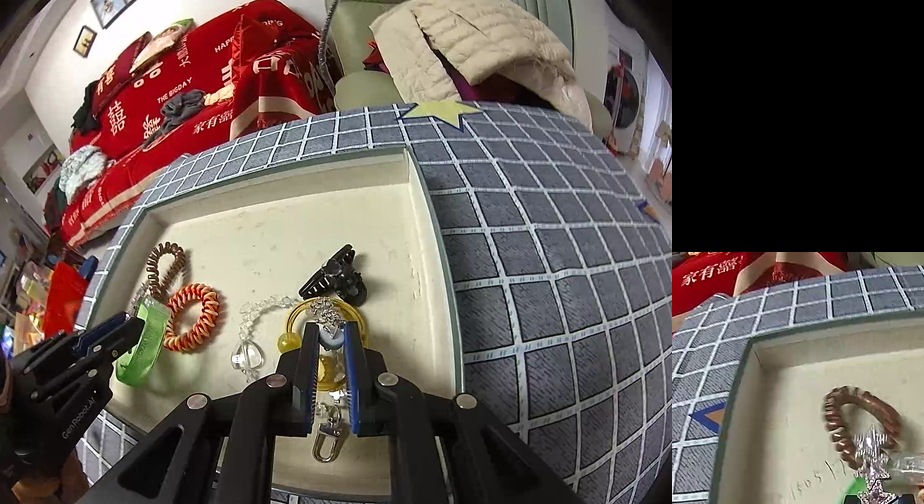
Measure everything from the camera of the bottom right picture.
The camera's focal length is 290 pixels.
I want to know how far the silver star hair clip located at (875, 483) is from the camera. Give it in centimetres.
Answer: Depth: 12 cm.
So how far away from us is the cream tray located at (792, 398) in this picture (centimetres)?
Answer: About 20 cm.
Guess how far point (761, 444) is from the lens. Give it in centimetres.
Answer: Approximately 18 cm.
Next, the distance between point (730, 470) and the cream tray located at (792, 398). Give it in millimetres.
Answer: I'd say 74 mm.
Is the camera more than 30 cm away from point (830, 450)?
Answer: No
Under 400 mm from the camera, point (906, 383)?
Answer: Yes
